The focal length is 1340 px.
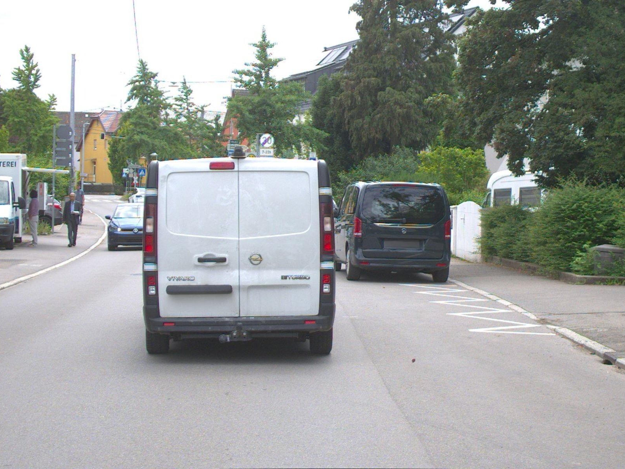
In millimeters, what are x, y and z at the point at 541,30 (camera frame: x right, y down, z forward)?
(4934, -4351, 28717)

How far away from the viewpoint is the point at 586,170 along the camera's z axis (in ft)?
90.3

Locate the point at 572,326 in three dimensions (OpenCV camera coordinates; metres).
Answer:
(3.37, 1.18, 17.31)

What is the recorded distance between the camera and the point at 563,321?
17.8 meters

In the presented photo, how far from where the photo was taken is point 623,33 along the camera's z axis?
2734cm

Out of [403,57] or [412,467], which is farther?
[403,57]

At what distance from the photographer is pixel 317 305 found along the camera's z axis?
482 inches

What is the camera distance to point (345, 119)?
62093mm

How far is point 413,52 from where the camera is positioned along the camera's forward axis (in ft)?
199

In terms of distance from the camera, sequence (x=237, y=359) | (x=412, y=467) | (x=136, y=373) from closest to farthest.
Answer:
1. (x=412, y=467)
2. (x=136, y=373)
3. (x=237, y=359)

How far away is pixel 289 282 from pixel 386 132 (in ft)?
156

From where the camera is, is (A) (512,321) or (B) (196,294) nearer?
(B) (196,294)

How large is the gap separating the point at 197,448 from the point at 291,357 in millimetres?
4788

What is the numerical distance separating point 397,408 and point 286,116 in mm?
47898

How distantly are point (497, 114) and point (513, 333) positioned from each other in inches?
576

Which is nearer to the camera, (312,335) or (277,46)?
(312,335)

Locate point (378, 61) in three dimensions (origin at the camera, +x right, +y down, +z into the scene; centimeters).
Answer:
(295, -765, 5957)

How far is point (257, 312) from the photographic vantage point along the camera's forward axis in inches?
481

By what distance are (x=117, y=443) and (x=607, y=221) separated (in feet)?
56.7

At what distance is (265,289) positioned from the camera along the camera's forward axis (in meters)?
12.2

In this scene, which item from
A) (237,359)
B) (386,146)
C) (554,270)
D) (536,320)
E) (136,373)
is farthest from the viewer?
(386,146)

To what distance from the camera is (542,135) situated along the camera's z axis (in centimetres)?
2879

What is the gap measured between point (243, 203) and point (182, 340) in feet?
5.01
